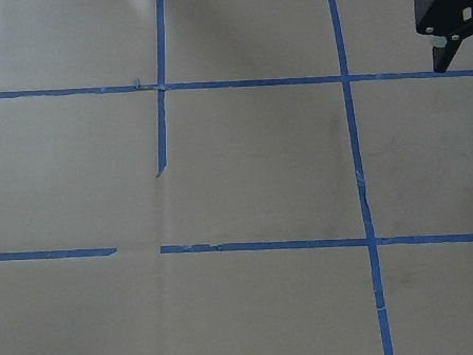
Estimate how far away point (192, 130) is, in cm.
95.1
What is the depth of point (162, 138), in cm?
94.7
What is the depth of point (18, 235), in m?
0.90
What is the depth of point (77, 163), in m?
0.94
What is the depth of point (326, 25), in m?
1.00
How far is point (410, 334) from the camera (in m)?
0.83
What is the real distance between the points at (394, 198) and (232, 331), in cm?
26.5
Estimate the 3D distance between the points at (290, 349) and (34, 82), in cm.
49.1
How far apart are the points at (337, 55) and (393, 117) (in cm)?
11.9
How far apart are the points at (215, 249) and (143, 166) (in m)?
0.15
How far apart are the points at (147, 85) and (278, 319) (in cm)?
36.7
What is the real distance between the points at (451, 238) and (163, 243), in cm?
33.9
